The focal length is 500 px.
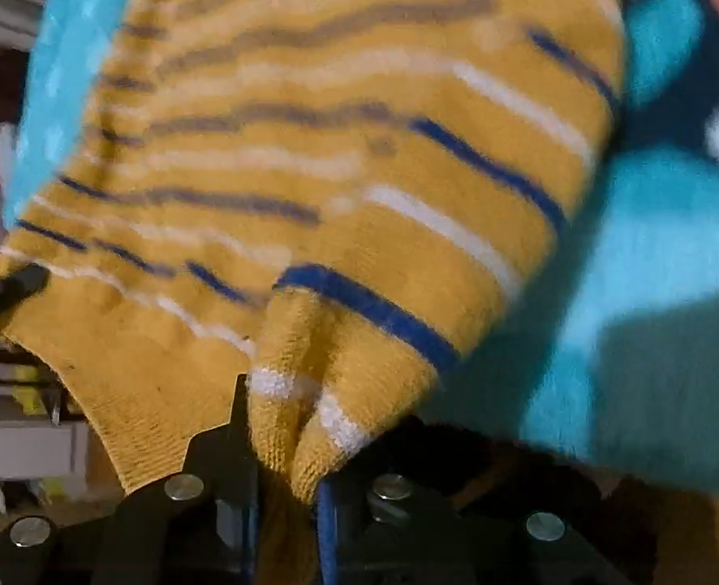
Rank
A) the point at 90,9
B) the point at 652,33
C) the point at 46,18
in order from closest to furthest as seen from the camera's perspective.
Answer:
the point at 652,33
the point at 90,9
the point at 46,18

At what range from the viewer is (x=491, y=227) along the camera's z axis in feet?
0.34

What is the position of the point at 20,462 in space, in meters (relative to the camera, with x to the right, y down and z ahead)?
(-1.371, 0.750, 1.638)

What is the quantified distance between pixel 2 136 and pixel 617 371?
1649mm

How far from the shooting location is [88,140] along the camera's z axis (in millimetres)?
258

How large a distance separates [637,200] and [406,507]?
10.2cm

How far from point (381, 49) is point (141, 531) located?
153 millimetres

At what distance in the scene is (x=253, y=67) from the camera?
0.629 ft

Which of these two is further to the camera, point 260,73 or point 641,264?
point 260,73

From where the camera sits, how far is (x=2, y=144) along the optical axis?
1.21m

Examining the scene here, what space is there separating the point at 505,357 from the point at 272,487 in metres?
0.09

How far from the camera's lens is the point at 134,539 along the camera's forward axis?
63 millimetres

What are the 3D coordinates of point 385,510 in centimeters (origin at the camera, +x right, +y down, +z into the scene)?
(0.5, 3.5, 7.6)

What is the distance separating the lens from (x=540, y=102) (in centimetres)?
10.7

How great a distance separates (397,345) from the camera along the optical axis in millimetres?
96

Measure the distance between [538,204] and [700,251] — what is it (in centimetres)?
5.3

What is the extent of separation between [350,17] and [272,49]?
1.60 inches

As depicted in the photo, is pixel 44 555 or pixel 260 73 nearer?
pixel 44 555

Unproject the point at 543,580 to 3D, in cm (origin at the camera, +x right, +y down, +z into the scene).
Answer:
(2.8, 4.1, 6.0)

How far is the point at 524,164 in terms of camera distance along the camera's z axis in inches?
4.17

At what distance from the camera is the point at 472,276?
0.10 metres

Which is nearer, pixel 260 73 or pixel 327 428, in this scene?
pixel 327 428

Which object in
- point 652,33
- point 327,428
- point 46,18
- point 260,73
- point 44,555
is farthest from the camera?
point 46,18
